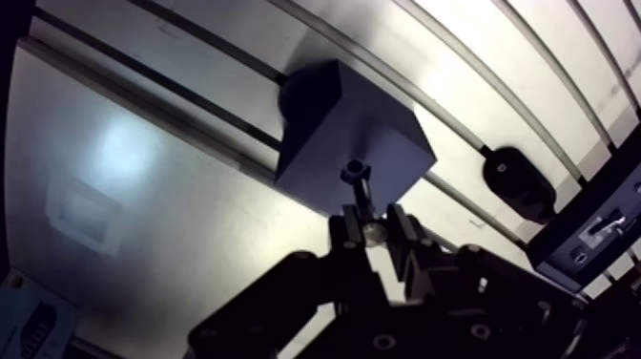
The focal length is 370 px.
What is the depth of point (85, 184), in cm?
31.3
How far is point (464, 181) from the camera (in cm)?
31.0
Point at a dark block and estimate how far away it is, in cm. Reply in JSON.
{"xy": [350, 123], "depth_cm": 20.6}
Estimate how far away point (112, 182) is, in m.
0.309
